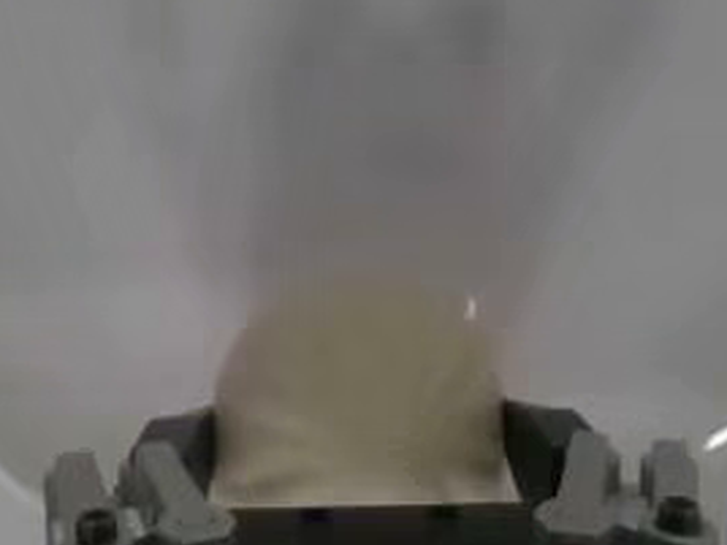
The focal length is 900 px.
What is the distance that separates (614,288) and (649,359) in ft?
0.081

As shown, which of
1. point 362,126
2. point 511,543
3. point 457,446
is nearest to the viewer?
point 511,543

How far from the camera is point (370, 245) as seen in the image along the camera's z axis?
0.257 metres

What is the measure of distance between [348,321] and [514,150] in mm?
71

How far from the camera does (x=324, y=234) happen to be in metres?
0.255

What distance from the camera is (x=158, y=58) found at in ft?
0.786

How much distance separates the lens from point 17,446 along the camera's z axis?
0.801 feet

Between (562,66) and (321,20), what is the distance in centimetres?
7.0

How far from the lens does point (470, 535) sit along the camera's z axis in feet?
0.536

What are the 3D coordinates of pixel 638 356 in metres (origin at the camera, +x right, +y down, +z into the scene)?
(0.082, 0.025, 0.271)

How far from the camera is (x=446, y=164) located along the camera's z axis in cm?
25.5

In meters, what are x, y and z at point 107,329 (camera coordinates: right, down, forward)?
(-0.072, 0.016, 0.249)

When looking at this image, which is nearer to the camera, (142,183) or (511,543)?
(511,543)

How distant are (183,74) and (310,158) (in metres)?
0.042

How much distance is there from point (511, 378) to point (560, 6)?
10.9 centimetres

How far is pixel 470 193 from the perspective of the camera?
0.257 metres

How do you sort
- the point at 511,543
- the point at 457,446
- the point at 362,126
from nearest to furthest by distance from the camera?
the point at 511,543, the point at 457,446, the point at 362,126

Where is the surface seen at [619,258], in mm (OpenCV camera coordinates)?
(75, -4, 265)

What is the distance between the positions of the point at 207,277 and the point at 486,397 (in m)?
0.084

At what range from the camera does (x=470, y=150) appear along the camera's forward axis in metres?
0.255

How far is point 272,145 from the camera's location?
248mm

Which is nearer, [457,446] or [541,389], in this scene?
[457,446]
